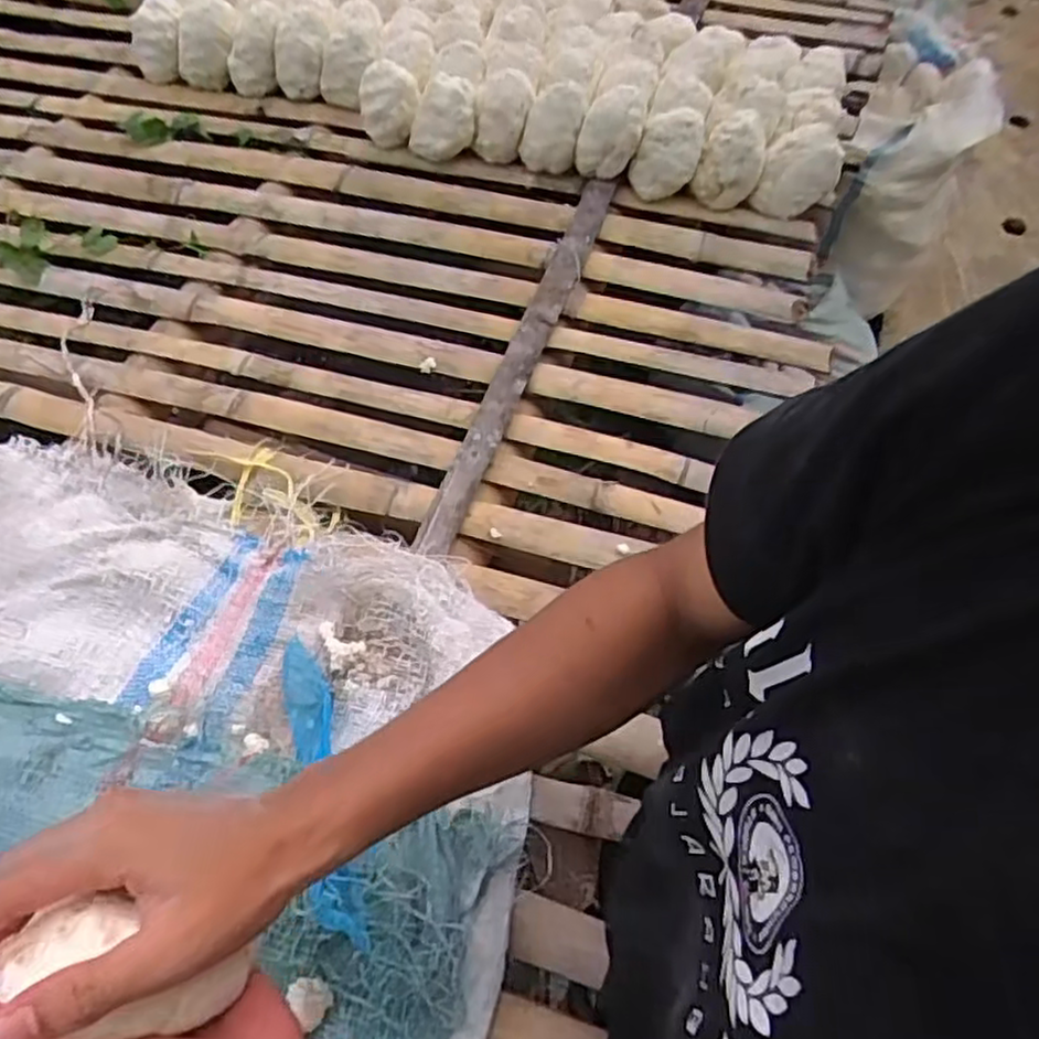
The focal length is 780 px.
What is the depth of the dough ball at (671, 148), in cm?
91.1
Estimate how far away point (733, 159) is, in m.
0.867
